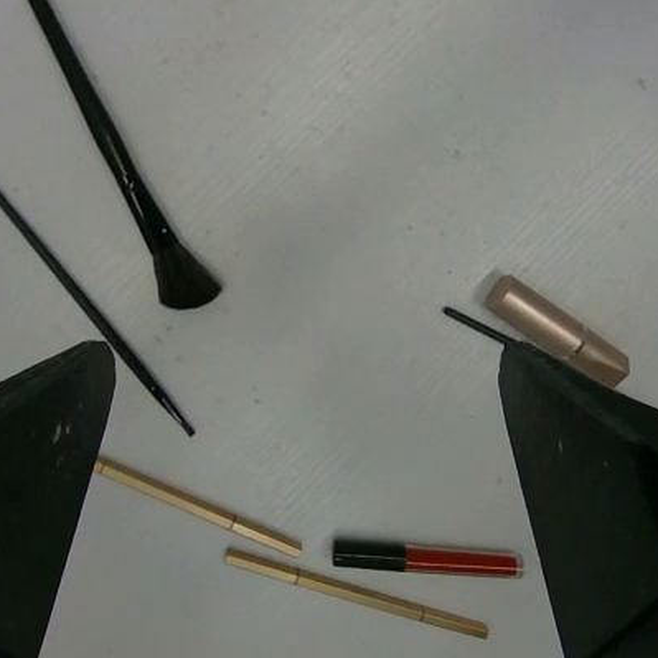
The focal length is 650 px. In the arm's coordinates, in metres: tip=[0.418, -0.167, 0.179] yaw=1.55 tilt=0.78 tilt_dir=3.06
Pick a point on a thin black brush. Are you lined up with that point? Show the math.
Thin black brush: at (129, 357)
Spot straight below the gripper: (299, 280)
Gap right in the image ≈ -0.085 m
Gap up in the image ≈ -0.038 m
Image right, in the arm's axes = (cos(yaw), sin(yaw)) = (cos(1.55), sin(1.55)) = (0.021, 1.000)
Image up, in the arm's axes = (-sin(yaw), cos(yaw)) = (-1.000, 0.021)
Move = gap right · image right + gap up · image up = -0.085 · (0.021, 1.000) + (-0.038) · (-1.000, 0.021) = (0.036, -0.086) m
New position = tip + move = (0.418, -0.167) + (0.036, -0.086) = (0.454, -0.253) m
Distance to move = √(0.036² + (-0.086)²) = 0.093 m
Lined up (within 0.02 m)? 0.093 ≥ 0.02, so no
